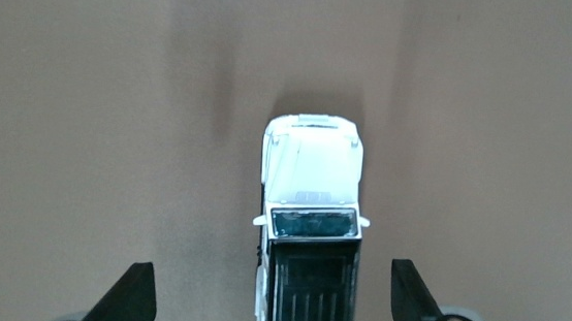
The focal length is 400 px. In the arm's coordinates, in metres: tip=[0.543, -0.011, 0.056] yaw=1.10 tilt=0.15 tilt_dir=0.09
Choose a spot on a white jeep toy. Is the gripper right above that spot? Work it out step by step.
White jeep toy: pixel (312, 216)
Going straight down, the gripper lands at: (274, 245)
Error right in the image ≈ 0.018 m
Error up in the image ≈ 0.008 m
Image right, in the arm's axes = (cos(yaw), sin(yaw)) = (cos(1.10), sin(1.10)) = (0.454, 0.891)
Image up, in the arm's axes = (-sin(yaw), cos(yaw)) = (-0.891, 0.454)
Move = error right × image right + error up × image up = 0.018 × (0.454, 0.891) + 0.008 × (-0.891, 0.454) = (0.001, 0.020) m
Target = tip + move = (0.543, -0.011) + (0.001, 0.020) = (0.544, 0.009) m
Length of the move = √(0.001² + 0.020²) = 0.02002 m
Lined up (within 0.02 m)? 0.02002 ≥ 0.02, so no
